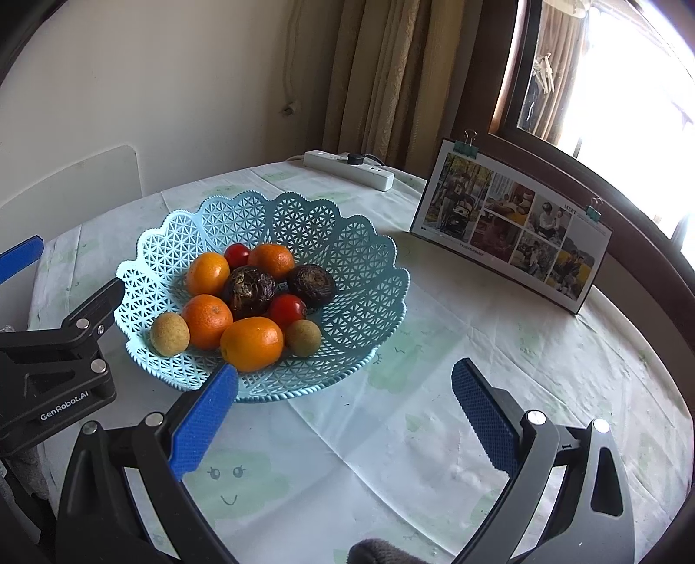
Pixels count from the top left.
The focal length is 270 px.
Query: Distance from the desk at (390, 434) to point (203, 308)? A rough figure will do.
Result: 148 mm
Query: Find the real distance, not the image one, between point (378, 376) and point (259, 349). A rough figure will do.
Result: 88 mm
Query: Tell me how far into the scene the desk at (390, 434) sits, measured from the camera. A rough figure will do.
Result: 152 mm
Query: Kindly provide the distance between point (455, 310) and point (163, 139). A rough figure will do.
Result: 744 mm
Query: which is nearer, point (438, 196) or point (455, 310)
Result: point (455, 310)
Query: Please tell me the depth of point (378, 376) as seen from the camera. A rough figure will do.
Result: 185 mm
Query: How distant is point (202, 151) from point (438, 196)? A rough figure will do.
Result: 639 mm
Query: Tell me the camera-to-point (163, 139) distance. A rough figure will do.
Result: 490 mm
